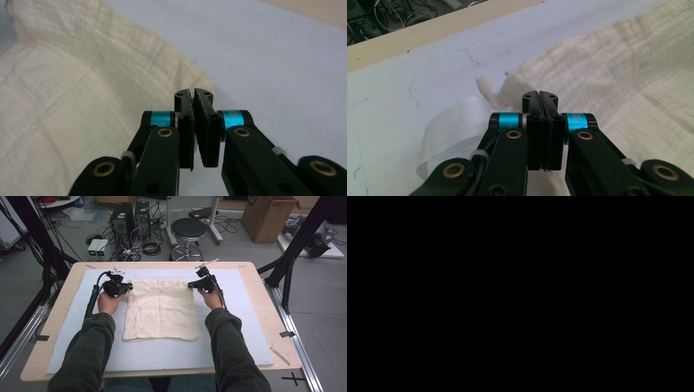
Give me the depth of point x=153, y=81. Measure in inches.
6.6
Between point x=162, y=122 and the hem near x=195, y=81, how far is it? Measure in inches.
2.9
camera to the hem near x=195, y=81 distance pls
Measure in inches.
5.9
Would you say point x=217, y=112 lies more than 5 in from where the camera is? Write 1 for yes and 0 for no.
0
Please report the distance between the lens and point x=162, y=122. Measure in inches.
3.3
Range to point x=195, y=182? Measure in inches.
5.3
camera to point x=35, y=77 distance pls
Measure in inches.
8.3
